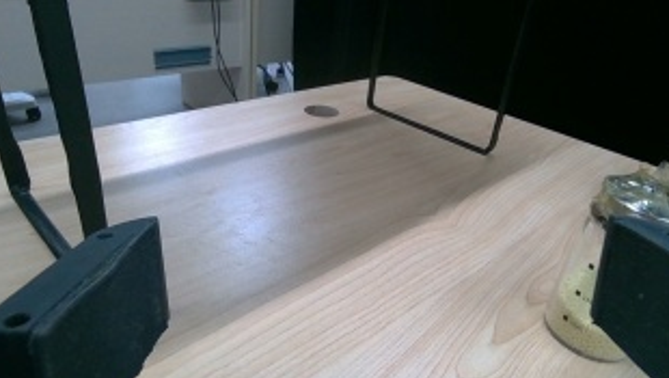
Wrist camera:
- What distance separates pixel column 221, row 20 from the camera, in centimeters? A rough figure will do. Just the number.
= 181
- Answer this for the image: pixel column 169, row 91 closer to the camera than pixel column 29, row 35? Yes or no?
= no
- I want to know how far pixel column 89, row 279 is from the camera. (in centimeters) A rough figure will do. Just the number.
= 7
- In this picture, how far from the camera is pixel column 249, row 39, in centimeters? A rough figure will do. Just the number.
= 193
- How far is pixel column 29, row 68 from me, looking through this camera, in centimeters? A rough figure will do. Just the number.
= 146
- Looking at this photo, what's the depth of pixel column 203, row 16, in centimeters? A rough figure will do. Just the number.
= 177
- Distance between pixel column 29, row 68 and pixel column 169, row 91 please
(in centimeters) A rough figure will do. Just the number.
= 87
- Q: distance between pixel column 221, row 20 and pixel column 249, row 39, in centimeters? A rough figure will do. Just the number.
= 15
